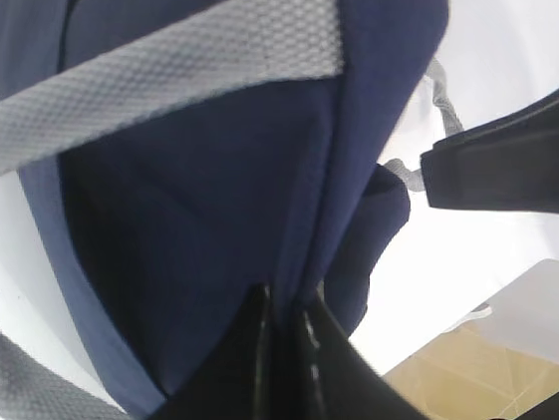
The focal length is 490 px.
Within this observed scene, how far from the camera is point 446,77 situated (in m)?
0.416

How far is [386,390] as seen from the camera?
76 millimetres

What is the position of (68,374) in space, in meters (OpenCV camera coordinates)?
(-0.113, 0.088, 0.267)

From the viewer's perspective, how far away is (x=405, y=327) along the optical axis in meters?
0.403

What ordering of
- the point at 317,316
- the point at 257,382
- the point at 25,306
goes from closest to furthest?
the point at 257,382, the point at 317,316, the point at 25,306

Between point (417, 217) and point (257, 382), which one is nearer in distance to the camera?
point (257, 382)

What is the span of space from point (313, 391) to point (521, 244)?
0.468 m

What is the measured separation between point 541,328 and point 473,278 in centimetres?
76.2

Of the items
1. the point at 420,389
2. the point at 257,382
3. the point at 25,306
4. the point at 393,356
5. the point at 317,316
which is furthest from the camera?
the point at 420,389

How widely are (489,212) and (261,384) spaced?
1.395 feet

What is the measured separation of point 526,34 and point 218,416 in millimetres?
515

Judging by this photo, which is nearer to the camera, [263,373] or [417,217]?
[263,373]

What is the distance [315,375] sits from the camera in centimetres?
8.0

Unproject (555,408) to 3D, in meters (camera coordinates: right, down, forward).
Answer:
(0.287, 0.206, 0.527)

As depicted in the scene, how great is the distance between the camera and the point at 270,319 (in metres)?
0.100

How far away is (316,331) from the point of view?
94 mm

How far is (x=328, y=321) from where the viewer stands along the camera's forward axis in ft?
0.323

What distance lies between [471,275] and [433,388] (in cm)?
98.6

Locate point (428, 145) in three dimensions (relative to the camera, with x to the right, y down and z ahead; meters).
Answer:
(0.124, -0.054, 0.408)

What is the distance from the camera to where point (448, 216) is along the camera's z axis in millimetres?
424

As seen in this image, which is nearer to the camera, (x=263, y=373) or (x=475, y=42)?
(x=263, y=373)

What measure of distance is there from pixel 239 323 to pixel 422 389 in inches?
52.48

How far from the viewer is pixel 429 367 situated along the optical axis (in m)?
1.305
